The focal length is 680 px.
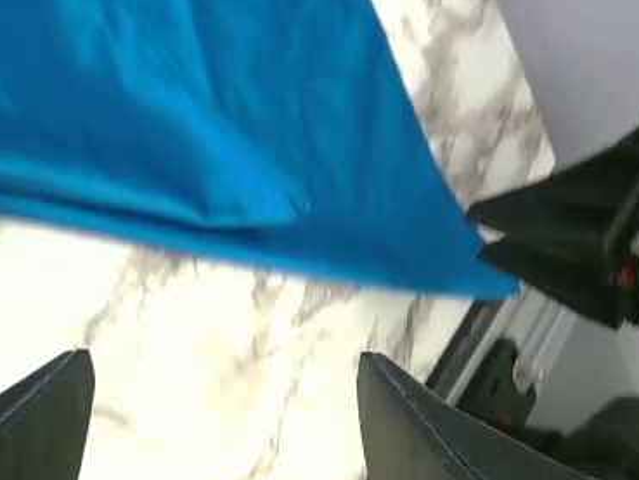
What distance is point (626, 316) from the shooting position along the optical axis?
37.5 cm

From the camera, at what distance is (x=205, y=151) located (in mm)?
330

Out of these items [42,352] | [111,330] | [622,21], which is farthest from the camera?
[622,21]

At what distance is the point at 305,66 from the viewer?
1.289 ft

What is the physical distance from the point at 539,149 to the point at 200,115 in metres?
0.365

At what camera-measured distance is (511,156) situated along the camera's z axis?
565 millimetres

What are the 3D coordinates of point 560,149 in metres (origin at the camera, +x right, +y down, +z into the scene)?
(0.215, -0.080, 0.638)

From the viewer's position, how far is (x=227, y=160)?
33.3cm

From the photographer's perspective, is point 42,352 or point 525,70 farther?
point 525,70

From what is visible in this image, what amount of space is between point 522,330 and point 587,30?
24.4cm

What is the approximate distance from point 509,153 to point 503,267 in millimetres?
177

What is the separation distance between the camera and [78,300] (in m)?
0.282

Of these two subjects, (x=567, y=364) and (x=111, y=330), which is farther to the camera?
(x=567, y=364)

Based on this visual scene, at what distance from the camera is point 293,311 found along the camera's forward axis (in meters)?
0.377

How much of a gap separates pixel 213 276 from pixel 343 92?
0.485ft

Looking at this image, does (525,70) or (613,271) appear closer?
(613,271)

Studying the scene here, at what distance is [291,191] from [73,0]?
0.136m

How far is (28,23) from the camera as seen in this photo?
272 millimetres

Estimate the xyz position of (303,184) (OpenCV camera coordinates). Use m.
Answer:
(-0.009, -0.031, 0.386)

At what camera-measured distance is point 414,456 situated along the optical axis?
0.328 ft

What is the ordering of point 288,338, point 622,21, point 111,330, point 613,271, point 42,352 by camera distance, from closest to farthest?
1. point 42,352
2. point 111,330
3. point 613,271
4. point 288,338
5. point 622,21

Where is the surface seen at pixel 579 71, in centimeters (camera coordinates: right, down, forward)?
(21.4, -13.8, 59.2)

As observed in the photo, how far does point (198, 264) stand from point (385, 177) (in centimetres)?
15.6
